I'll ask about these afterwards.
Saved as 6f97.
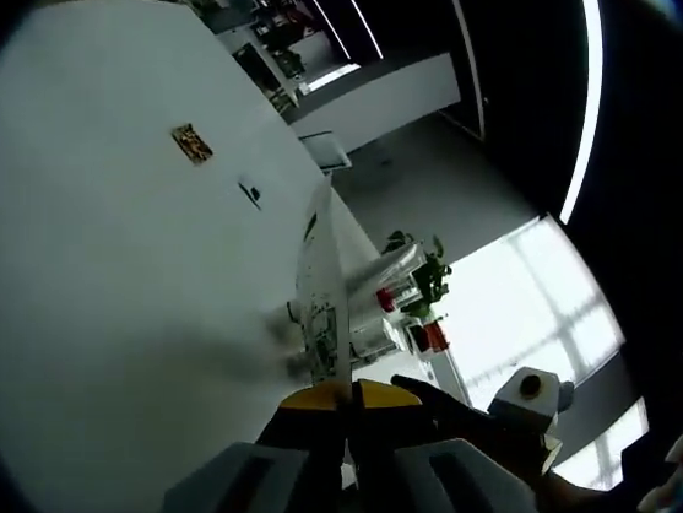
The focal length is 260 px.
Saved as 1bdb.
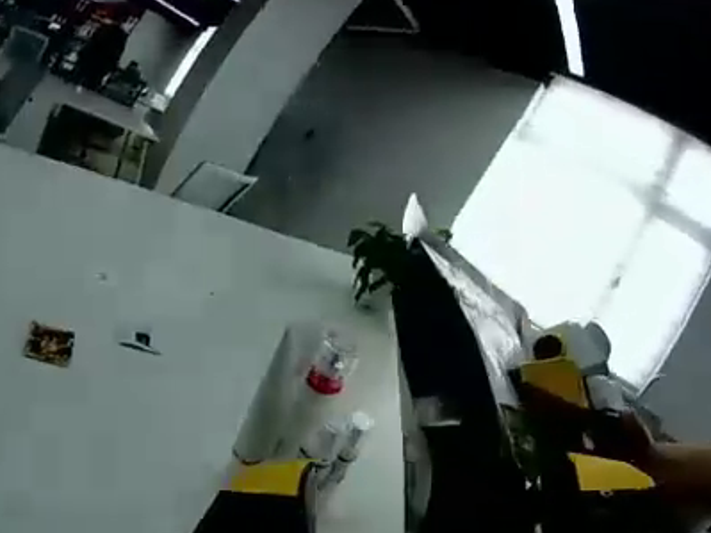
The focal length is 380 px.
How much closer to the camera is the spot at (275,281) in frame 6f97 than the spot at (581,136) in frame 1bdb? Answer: 194.9 cm
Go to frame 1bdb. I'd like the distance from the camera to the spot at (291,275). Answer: 109.5 cm
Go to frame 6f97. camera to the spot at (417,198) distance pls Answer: 305.3 cm
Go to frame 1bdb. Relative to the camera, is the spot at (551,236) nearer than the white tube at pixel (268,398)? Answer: No
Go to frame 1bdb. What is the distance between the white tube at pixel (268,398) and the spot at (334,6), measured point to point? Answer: 337.7 cm
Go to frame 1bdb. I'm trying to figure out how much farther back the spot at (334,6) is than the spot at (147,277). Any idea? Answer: 211.8 cm
